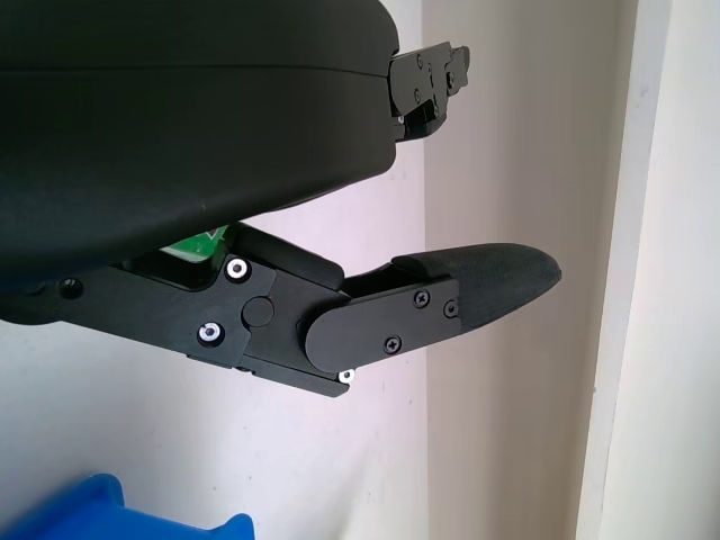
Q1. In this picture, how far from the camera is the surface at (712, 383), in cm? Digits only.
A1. 55.9

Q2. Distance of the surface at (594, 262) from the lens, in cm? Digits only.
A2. 49.2

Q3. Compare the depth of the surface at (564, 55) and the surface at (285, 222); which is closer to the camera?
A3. surface at (285, 222)

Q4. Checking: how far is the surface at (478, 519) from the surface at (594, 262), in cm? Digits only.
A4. 38.8

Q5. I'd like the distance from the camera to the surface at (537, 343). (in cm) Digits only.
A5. 53.3

